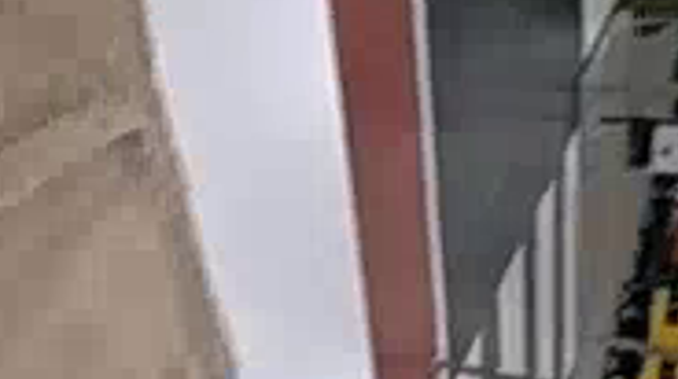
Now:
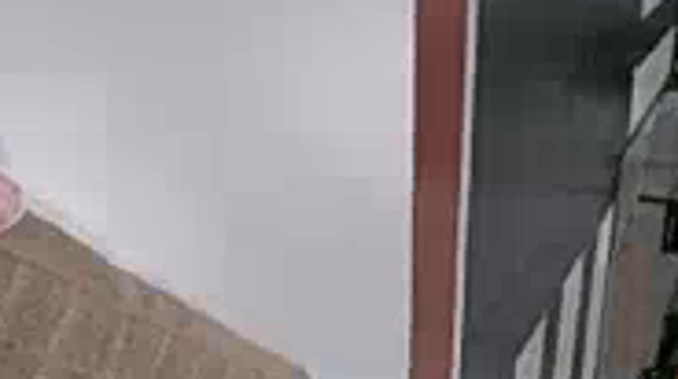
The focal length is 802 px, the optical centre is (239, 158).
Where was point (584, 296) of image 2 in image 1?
[557, 222]
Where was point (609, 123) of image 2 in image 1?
[561, 51]
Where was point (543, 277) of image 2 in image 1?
[514, 209]
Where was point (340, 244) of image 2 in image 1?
[277, 199]
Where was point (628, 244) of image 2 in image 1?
[594, 167]
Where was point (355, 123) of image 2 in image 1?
[276, 79]
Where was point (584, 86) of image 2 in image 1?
[531, 19]
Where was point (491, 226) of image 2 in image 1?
[458, 164]
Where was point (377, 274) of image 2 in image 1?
[319, 223]
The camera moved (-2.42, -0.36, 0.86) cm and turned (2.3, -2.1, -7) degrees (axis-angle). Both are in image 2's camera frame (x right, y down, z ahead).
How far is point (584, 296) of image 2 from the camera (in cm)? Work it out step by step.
Same point in image 1: (557, 222)
Lens distortion: small
Corrected for the turn = (557, 222) rotated by (-2.3, 2.1, 7) degrees = (581, 297)
Parallax in x = 581 - 584 = -3 px, too small to triangulate
Depth ≈ 575.0 cm
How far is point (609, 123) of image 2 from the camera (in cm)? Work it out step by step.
Same point in image 1: (561, 51)
Lens distortion: small
Corrected for the turn = (561, 51) rotated by (-2.3, 2.1, 7) degrees = (603, 124)
Parallax in x = 603 - 609 = -6 px, too small to triangulate
Depth ≈ 566.3 cm
